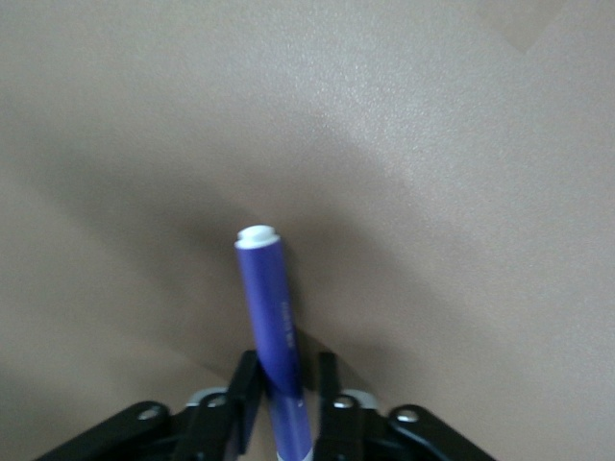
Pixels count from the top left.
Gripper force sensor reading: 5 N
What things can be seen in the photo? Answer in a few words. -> A marker, gripper fingers and a plain surface
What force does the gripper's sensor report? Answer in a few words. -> 5 N
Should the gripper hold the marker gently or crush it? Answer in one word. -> Gently
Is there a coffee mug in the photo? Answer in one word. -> No
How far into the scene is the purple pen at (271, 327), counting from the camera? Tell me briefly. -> That's 13.3 cm.
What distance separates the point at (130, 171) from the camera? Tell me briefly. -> Maybe 13.6 cm.
